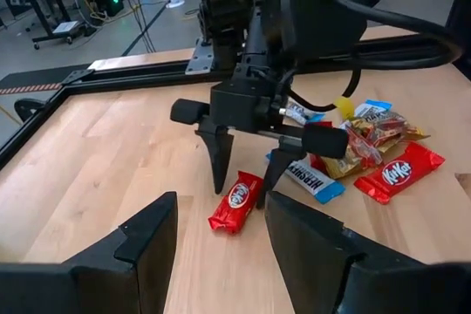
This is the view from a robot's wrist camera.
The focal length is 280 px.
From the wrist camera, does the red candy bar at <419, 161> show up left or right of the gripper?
Right
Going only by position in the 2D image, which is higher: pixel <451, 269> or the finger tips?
The finger tips
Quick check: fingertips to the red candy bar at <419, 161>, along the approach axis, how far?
7.5 in
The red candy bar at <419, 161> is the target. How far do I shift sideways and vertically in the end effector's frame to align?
9.2 in right, then 2.0 in down
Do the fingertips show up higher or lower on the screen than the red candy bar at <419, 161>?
Lower
